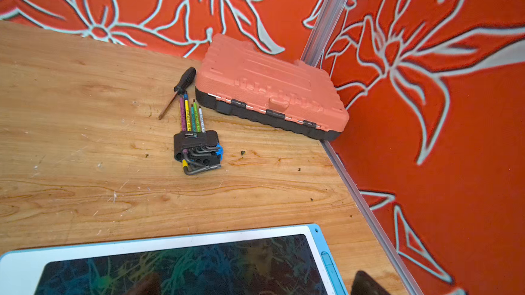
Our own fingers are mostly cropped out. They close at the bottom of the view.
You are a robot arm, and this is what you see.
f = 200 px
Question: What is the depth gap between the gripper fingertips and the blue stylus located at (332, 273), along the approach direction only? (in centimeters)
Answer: 8.4

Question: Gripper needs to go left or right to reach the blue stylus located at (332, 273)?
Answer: right

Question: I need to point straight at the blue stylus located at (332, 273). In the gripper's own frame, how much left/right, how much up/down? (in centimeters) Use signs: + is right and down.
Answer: (7.8, 10.0)

